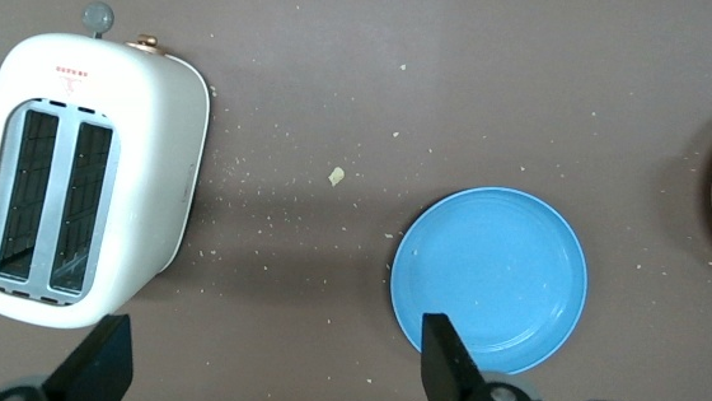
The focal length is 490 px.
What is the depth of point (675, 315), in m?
0.515
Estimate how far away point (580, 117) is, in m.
0.505
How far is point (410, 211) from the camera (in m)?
0.516
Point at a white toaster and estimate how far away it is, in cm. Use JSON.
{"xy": [85, 169], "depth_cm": 37.5}
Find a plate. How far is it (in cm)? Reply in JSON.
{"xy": [490, 259], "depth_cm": 51.3}
